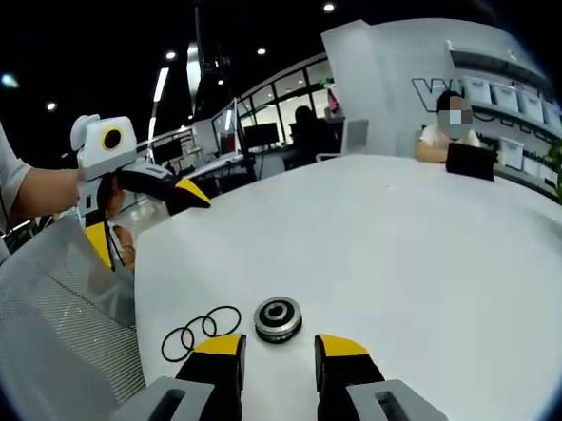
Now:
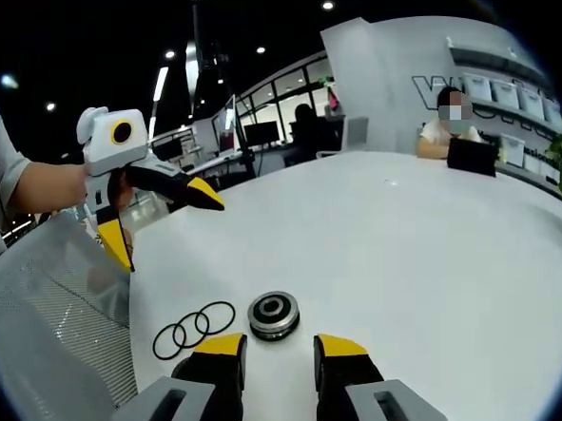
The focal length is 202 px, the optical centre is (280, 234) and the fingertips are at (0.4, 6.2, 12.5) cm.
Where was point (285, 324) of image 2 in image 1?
[289, 328]
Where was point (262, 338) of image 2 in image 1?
[268, 341]
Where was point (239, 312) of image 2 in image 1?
[244, 316]
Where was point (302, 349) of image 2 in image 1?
[305, 351]
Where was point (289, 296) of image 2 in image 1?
[292, 301]
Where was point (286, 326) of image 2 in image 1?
[290, 329]
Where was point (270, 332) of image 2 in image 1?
[274, 335]
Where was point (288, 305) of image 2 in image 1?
[292, 310]
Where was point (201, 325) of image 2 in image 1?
[208, 328]
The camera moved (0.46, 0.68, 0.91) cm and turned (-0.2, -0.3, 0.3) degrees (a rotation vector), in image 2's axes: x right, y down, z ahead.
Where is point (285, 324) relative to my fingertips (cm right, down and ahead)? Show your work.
Same point in image 1: (289, 328)
Lens distortion: small
Corrected for the turn = (289, 328) rotated by (0.2, 0.3, -0.3) degrees = (291, 327)
Shift in x = 291 − 285 = 6 px, too small to triangulate
Depth ≈ 14.0 cm
Right of the camera ≈ 0.4 cm
Down from the camera ≈ 6.7 cm
From the fingertips = (right, down, depth) − fingertips = (0.4, 6.7, 14.0) − (0.4, 6.2, 12.5) = (0.0, 0.5, 1.5) cm
Between the fingers? maybe
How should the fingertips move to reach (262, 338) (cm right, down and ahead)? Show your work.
Same point in image 1: (268, 341)
Lens distortion: too large to triangulate
Depth ≈ 14.6 cm
Right of the camera ≈ -1.4 cm
Down from the camera ≈ 8.3 cm
From the fingertips = (right, down, depth) − fingertips = (-1.4, 8.3, 14.6) − (0.4, 6.2, 12.5) = (-1.8, 2.1, 2.1) cm
Between the fingers? no
